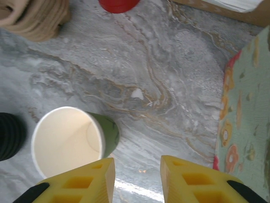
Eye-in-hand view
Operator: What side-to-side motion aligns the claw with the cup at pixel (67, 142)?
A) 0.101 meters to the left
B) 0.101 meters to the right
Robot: A
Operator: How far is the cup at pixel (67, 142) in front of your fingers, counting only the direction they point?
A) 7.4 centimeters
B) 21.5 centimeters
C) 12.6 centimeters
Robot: C
